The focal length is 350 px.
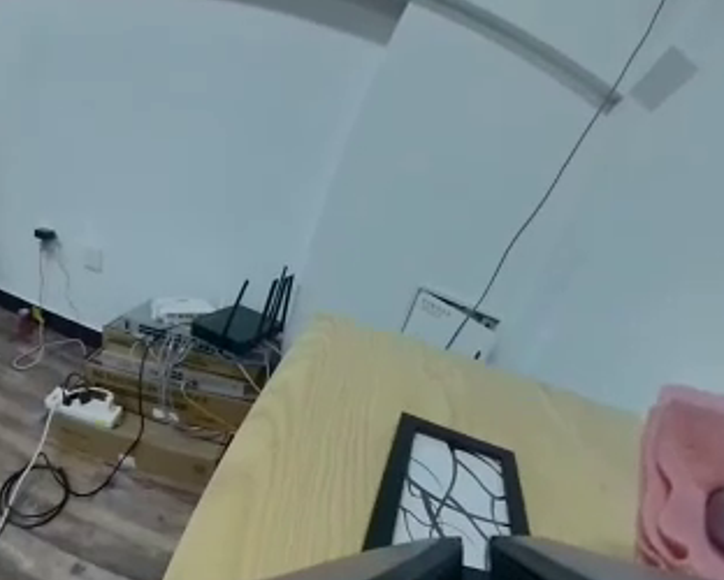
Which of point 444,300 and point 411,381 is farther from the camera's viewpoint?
point 444,300

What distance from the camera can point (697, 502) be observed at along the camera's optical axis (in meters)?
0.079

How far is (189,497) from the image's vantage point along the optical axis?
0.878m

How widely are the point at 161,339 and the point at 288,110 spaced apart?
736 mm

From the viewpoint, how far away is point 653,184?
676mm

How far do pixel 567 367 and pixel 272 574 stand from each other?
2.759 feet

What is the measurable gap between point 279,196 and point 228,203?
167mm

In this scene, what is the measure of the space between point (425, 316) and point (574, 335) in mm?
447

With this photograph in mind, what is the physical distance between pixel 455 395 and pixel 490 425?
0.185 feet

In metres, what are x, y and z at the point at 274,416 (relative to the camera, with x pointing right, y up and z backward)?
(-0.071, -0.095, -0.268)

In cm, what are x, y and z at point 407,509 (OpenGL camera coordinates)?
(2.2, -13.7, -19.3)

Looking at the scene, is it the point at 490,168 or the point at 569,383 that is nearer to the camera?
the point at 569,383

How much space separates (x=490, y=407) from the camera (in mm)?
372

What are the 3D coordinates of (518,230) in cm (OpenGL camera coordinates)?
(44.7, 18.8, -96.5)

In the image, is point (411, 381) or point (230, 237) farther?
point (230, 237)

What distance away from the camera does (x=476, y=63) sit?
0.882m

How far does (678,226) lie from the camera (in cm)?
55.4

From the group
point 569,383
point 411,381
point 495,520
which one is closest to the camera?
point 495,520

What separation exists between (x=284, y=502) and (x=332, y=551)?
4.3 centimetres

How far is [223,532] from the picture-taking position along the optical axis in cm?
16.4

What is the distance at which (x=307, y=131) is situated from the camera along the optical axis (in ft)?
3.469

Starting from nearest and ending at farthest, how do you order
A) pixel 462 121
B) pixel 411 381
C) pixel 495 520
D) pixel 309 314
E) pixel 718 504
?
pixel 718 504
pixel 495 520
pixel 411 381
pixel 462 121
pixel 309 314

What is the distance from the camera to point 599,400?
2.011 ft
